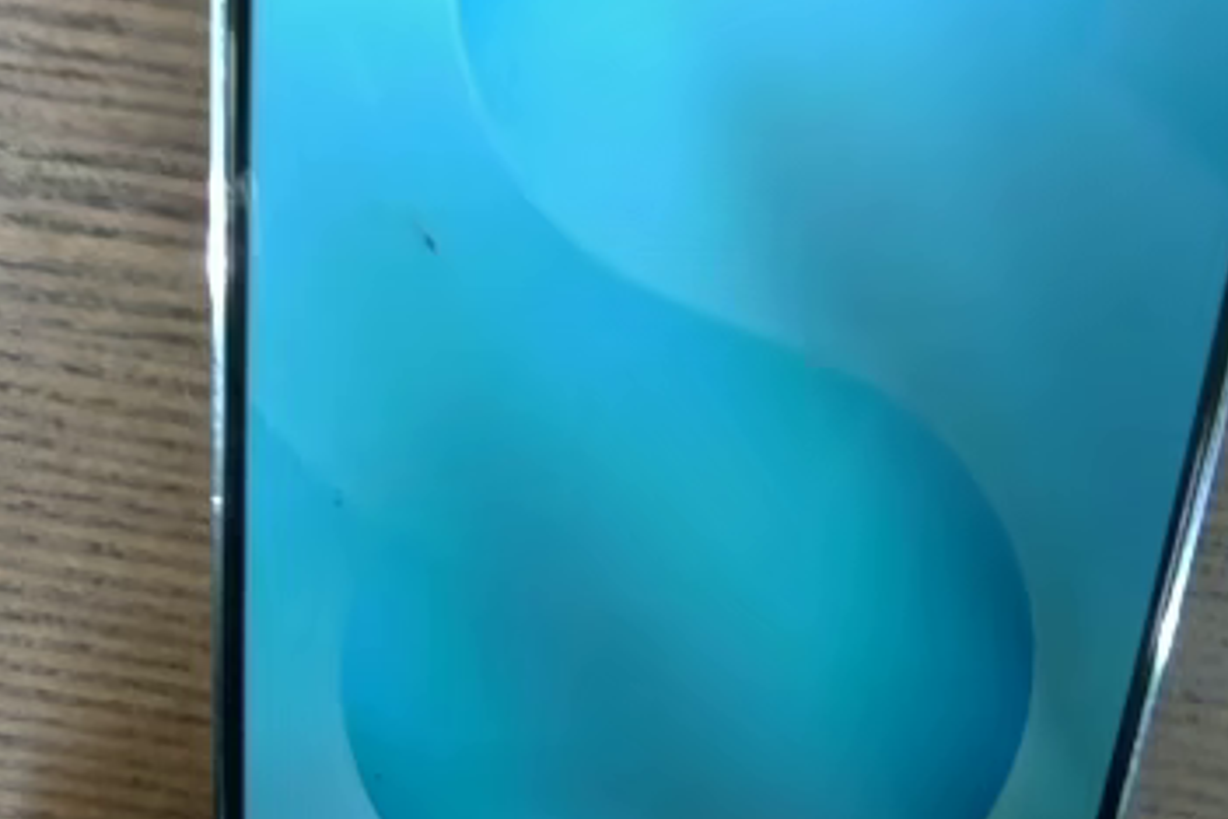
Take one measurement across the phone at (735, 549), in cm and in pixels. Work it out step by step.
Real size: about 7.1 cm
Opposite edges: (222, 549), (1191, 549)
Size in the image = 1191 - 222 = 969 px
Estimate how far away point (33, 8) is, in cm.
8.0
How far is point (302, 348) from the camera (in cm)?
7.8
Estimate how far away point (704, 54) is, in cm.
7.3
